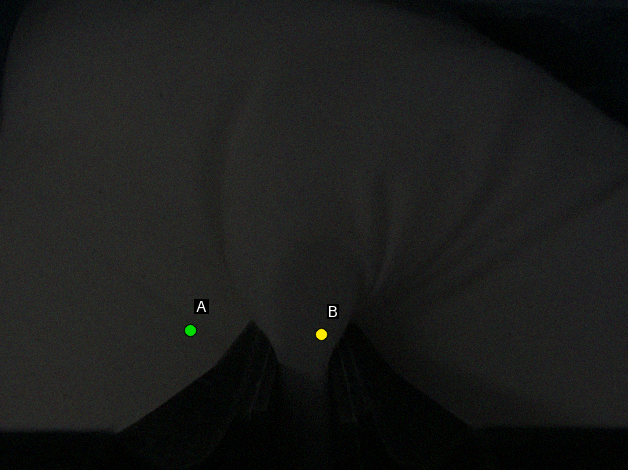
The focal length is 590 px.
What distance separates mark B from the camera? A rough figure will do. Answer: 5 inches
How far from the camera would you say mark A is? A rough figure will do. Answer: 7 inches
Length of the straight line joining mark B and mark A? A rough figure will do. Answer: 2 inches
